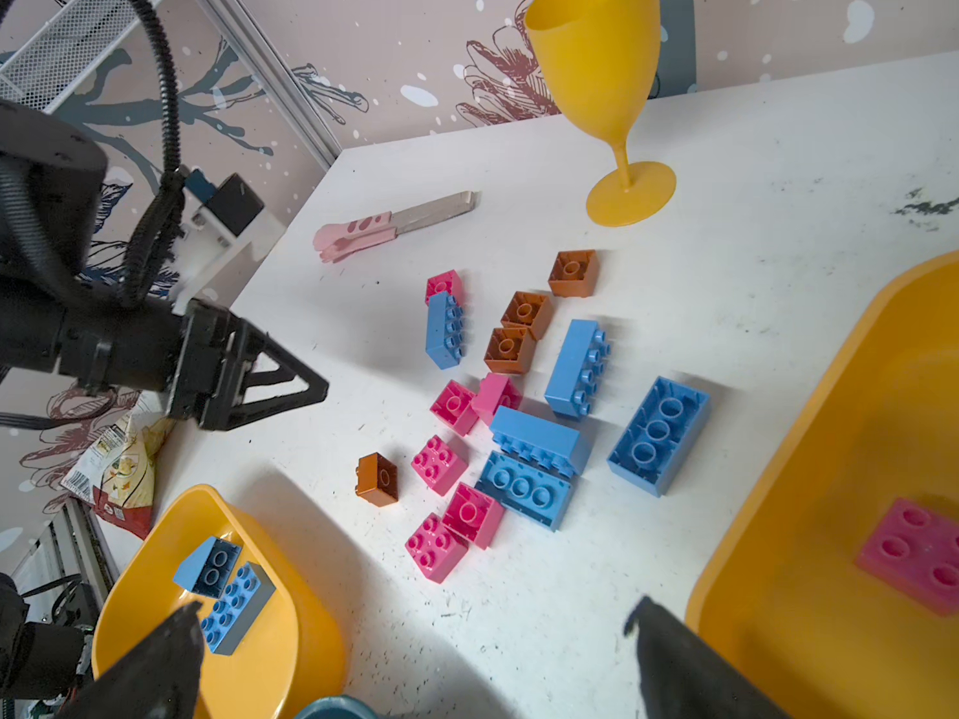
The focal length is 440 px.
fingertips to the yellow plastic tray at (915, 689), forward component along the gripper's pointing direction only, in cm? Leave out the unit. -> 4.4
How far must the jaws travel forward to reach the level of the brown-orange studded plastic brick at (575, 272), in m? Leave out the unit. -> 0.297
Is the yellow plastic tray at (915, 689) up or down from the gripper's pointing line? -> down
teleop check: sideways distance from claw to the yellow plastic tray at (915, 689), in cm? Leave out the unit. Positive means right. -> 21.0
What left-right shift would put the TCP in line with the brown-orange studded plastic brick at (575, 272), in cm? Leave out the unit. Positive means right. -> 13.3
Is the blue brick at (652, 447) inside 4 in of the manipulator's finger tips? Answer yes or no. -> no
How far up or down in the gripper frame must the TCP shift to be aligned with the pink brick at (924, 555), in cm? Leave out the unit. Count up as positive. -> -6.0
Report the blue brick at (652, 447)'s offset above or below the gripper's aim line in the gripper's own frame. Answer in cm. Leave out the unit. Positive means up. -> -6.7
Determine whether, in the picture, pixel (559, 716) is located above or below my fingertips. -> below
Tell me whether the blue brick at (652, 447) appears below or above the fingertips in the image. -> above
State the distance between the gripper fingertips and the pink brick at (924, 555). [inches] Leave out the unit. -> 9.3
